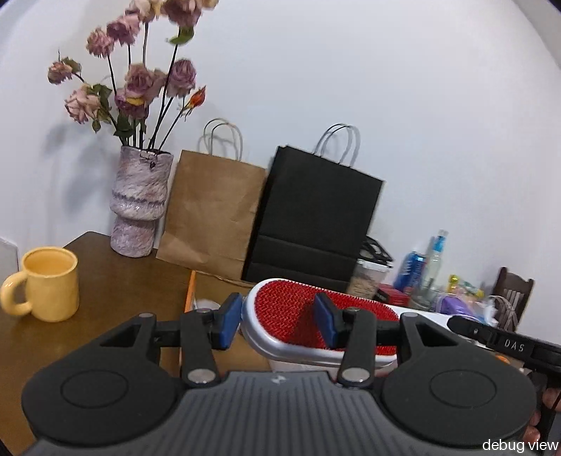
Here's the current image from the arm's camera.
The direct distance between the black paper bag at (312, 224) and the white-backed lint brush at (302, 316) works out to 44.2 centimetres.
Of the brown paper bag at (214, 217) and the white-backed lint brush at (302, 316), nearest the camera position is the white-backed lint brush.
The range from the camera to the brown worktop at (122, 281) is 42.8 centimetres.
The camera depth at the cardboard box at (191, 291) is 35.7 centimetres.
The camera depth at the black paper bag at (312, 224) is 57.9 centimetres.
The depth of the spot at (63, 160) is 52.8 centimetres.
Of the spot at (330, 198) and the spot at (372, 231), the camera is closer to the spot at (330, 198).
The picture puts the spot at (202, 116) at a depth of 57.7 centimetres.
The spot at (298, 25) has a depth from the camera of 54.7 centimetres.
